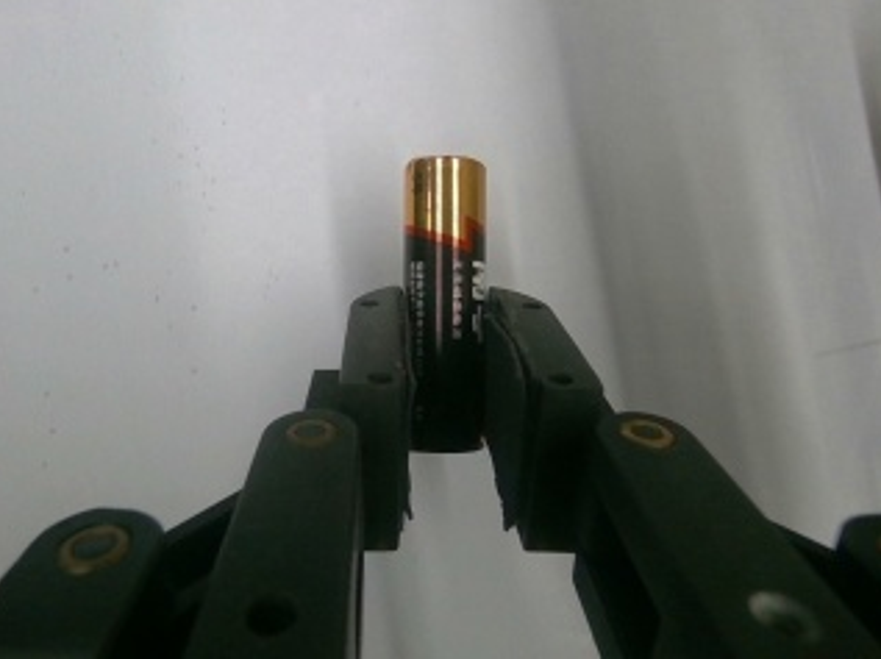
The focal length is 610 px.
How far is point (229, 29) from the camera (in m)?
0.133
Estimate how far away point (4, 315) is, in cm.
13.1
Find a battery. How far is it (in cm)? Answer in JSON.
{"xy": [443, 179], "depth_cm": 8.9}
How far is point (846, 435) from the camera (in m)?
0.137
